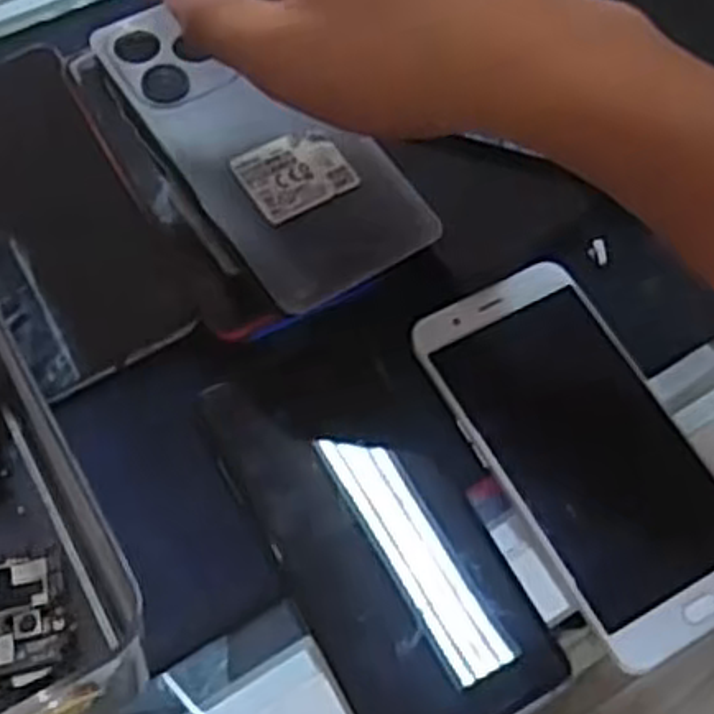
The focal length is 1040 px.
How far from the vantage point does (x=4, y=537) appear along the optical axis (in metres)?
0.371

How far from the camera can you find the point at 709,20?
0.499m

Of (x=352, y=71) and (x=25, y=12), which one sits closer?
(x=352, y=71)

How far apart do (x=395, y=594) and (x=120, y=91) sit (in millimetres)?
226

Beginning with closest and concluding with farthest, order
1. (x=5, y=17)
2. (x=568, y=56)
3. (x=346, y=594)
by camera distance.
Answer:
(x=568, y=56), (x=346, y=594), (x=5, y=17)

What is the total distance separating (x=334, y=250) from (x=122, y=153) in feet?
0.320

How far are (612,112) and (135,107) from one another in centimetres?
20.7

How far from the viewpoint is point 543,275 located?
1.395 ft

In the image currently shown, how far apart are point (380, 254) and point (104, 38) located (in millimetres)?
150

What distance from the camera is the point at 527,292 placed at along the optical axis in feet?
1.388

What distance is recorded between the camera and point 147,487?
39.2cm

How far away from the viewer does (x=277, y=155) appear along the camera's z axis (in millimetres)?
409

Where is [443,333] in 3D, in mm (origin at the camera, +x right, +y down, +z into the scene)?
(34, -10, 412)

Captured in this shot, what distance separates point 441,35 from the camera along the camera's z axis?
292 mm

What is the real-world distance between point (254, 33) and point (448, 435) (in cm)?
17.0

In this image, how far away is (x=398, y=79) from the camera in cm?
29.8

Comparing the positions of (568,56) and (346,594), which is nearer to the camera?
(568,56)

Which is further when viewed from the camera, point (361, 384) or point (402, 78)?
point (361, 384)

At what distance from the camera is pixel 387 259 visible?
39.7 cm

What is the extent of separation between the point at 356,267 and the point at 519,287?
0.072m

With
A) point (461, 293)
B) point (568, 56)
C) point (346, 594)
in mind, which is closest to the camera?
point (568, 56)

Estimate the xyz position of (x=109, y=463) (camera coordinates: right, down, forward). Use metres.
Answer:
(-0.093, 0.040, 0.393)

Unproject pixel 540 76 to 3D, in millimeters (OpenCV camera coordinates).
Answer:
(52, -80, 293)
